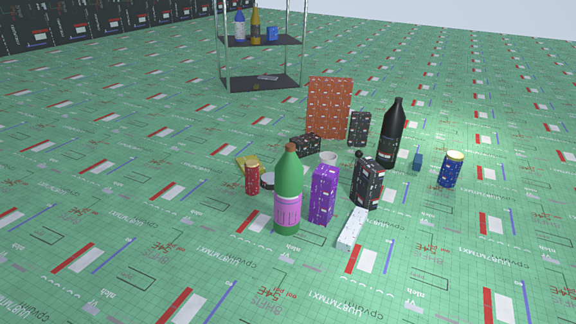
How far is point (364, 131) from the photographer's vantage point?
5.208 ft

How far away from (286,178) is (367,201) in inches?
14.28

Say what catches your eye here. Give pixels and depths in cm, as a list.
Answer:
- box (323, 194): 107.3 cm
- bottle (288, 192): 100.3 cm
- can (267, 180): 129.4 cm

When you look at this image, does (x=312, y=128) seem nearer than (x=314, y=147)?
No

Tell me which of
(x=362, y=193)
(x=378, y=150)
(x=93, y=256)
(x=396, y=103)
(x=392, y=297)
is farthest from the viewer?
(x=378, y=150)

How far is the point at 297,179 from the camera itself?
3.234 feet

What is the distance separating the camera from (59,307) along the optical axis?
33.21 inches

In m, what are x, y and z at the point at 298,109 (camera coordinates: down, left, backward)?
(-0.311, -0.063, -2.004)

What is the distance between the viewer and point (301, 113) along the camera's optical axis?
1.96 metres

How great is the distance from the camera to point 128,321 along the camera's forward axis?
2.692 feet

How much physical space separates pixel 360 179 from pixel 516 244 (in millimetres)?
541

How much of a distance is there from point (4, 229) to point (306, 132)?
121.4 cm

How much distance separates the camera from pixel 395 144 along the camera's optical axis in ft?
4.60

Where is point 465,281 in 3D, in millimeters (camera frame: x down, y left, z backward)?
(341, -509, -966)

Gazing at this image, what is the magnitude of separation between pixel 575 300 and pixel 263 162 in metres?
1.12

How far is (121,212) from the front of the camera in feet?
3.80

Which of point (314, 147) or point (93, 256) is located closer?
point (93, 256)

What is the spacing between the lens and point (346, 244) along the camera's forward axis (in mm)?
1025
